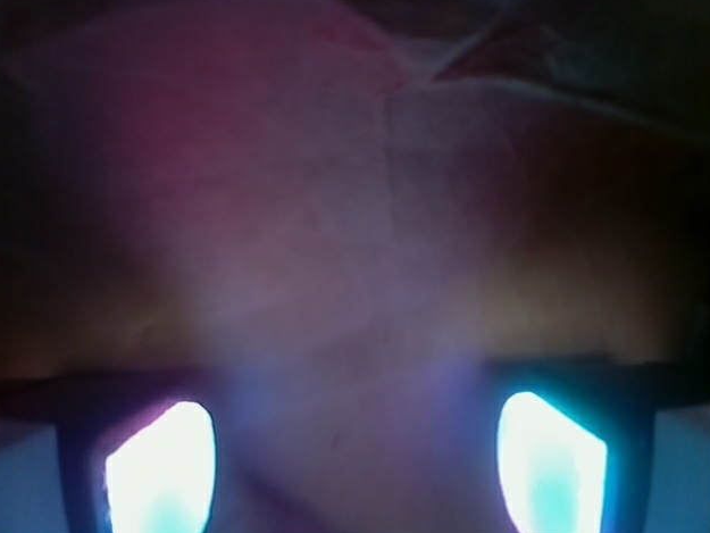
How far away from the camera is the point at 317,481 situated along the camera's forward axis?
0.078m

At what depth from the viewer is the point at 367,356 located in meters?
0.081

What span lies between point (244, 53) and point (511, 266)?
0.255 ft

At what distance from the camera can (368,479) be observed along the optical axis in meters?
0.078

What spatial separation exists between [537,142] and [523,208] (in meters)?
0.016

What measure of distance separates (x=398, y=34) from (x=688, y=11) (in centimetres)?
8.7

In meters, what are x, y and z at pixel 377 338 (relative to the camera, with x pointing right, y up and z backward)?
(0.005, -0.015, -0.081)

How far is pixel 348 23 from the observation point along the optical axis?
86 mm

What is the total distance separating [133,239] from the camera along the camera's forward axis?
0.080 metres

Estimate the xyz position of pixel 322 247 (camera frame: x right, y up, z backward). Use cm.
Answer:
(-0.7, 0.4, -8.2)

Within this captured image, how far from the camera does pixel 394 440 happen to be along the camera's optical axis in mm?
79

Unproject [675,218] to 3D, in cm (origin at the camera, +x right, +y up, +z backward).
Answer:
(7.7, 1.2, -8.6)

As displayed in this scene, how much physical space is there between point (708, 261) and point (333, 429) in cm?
9.8

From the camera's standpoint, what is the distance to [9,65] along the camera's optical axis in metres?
0.082

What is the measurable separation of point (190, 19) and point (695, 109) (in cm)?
12.9

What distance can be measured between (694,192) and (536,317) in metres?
0.053

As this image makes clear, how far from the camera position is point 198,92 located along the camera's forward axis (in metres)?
0.083

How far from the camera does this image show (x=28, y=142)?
0.265ft
